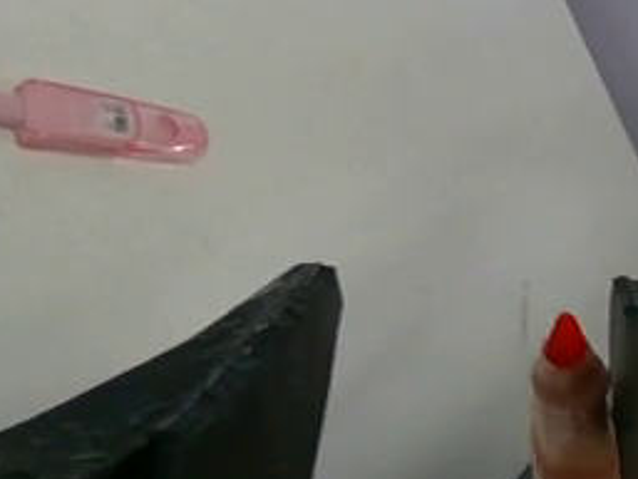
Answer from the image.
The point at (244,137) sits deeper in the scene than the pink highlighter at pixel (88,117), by 69 millimeters.
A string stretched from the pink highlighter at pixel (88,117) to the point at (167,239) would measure 61 millimeters.
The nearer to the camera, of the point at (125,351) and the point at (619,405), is the point at (619,405).
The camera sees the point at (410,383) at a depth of 506 millimeters.
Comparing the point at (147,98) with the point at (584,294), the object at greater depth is the point at (584,294).
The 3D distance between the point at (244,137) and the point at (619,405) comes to 366 millimeters.
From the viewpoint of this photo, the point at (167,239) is 433 millimeters away.
